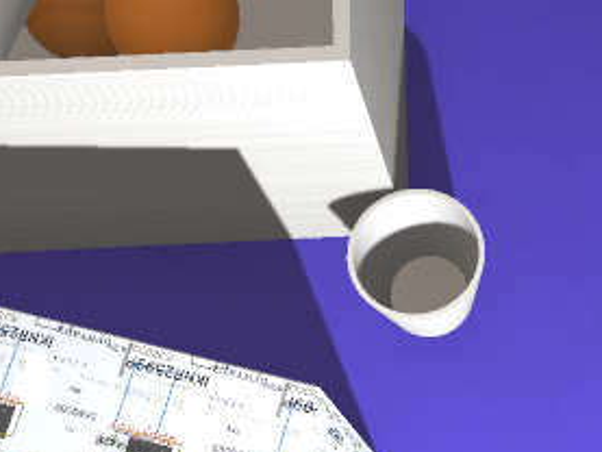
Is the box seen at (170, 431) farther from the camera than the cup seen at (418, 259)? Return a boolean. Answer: false
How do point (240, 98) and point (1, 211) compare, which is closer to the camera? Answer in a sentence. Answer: Comparing point (240, 98) with point (1, 211), the nearer to the camera is point (240, 98).
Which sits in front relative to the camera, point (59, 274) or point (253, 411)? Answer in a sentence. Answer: Of point (59, 274) and point (253, 411), the shallower in depth is point (253, 411).
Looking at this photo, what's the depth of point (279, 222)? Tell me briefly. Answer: The z-distance from the camera to point (279, 222) is 75.4cm.
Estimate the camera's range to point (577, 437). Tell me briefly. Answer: The depth at point (577, 437) is 70.7cm.
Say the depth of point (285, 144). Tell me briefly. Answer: The distance between the lens and point (285, 144) is 65.0cm.
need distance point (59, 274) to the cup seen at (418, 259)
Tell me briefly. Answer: Straight-line distance, point (59, 274) to the cup seen at (418, 259): 21.2cm.
